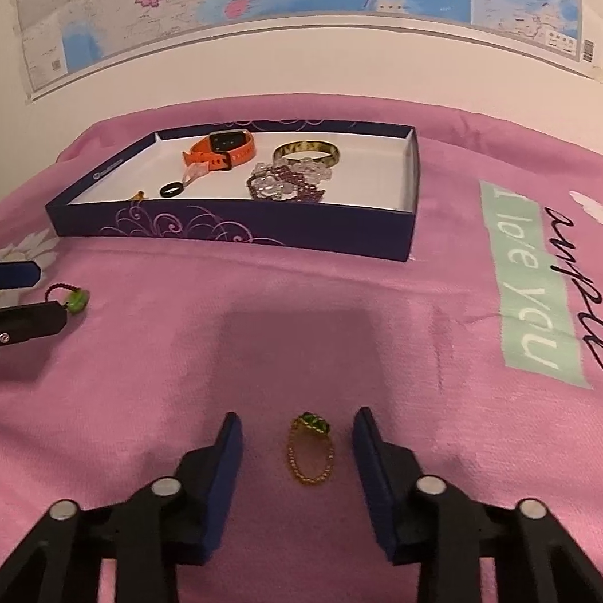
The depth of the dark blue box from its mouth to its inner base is 0.028 m.
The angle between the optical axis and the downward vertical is 47 deg.
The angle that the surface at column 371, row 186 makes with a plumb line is 88 deg.
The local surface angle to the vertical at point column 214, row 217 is 2 deg.
